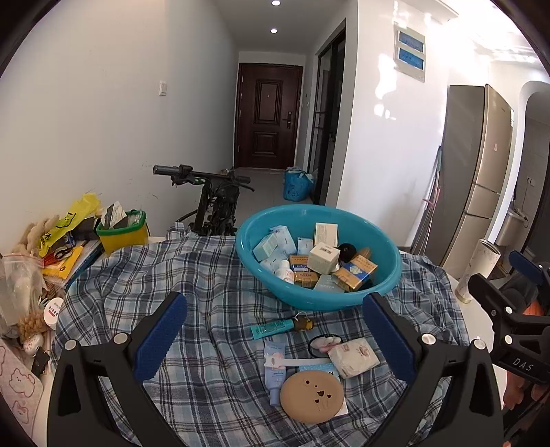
(1) Let me know the depth of the black bicycle handlebar at pixel (203, 177). (in inches) Round it. Tell me briefly.
Solution: 31in, roughly.
(2) Taking 6in as the threshold, is the small dark brown bottle at pixel (303, 323) beyond it from the camera? (yes/no)
Solution: Yes
(3) Distance of the blue-and-white checked cloth at pixel (206, 296) from the lens, in inches? Round it. Tell me briefly.
Solution: 15in from the camera.
(4) Depth estimate for the little white bottle at pixel (285, 272), please. (in inches) Round it. Answer in a sentence.
Solution: The camera is 16in from the little white bottle at pixel (285, 272).
(5) depth of the pink-and-white ornament at pixel (325, 343)
(in inches) Round it. Tell me briefly.
Solution: Around 11in.
(6) I'm trying to figure out if the point at (372, 207) or the teal tube at pixel (272, 327) is closer to the camera. Which? Answer in a sentence.
Solution: It's the teal tube at pixel (272, 327).
